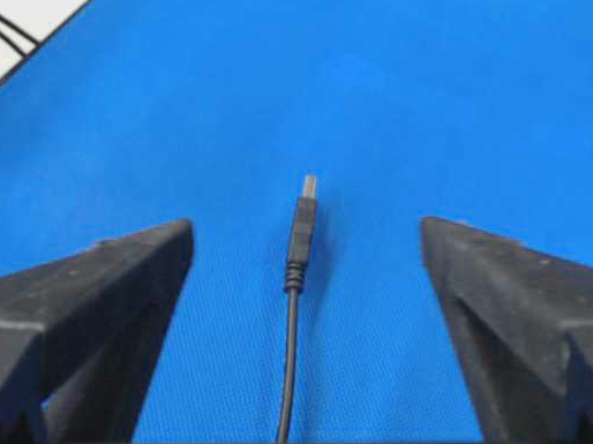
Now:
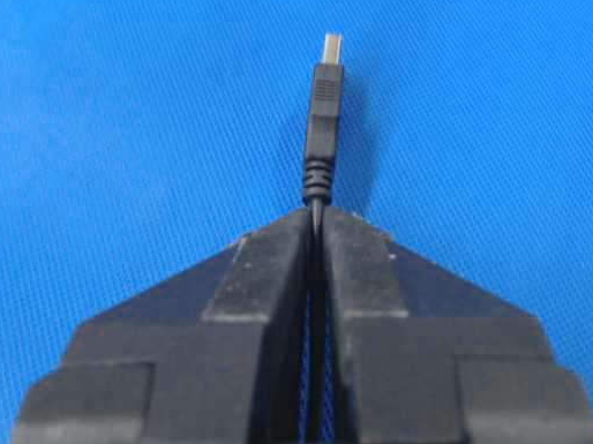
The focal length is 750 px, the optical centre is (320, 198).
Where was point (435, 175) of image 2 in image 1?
[381, 293]
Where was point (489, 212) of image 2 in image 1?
[414, 322]
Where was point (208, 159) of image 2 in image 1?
[229, 261]
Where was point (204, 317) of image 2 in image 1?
on the gripper
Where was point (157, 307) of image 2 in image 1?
on the gripper
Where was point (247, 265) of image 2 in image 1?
on the gripper
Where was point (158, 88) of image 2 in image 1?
[199, 206]
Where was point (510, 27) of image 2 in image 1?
[445, 196]
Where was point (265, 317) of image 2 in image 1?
on the gripper
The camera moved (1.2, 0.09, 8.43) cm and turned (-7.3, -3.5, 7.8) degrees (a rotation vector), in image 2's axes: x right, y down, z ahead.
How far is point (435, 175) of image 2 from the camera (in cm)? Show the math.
Match in image 1: (381, 293)
Lens distortion: small
Corrected for the turn = (381, 293) rotated by (7.3, 3.5, -7.8) degrees = (433, 185)
Disparity in y = 185 − 175 = 10 px
Pixels from centre = 185 − 198 = -13 px
Depth = (focal length × move down − pixels from centre × move ahead) ÷ disparity = (750 × 0.09 − (-13) × 8.43) ÷ 10 = (67.5 − (-109.59)) ÷ 10 = 177.09 ÷ 10 = 17.7 cm
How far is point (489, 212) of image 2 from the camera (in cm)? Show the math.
Match in image 1: (414, 322)
Lens distortion: small
Corrected for the turn = (414, 322) rotated by (7.3, 3.5, -7.8) degrees = (469, 209)
Disparity in x = 469 − 489 = -20 px
Pixels from centre = 469 − 320 = 149 px
Depth = (focal length × move right − pixels from centre × move ahead) ÷ disparity = (750 × 1.2 − 149 × 8.43) ÷ (-20) = (900 − 1256.07) ÷ (-20) = -356.07 ÷ (-20) = 17.8 cm
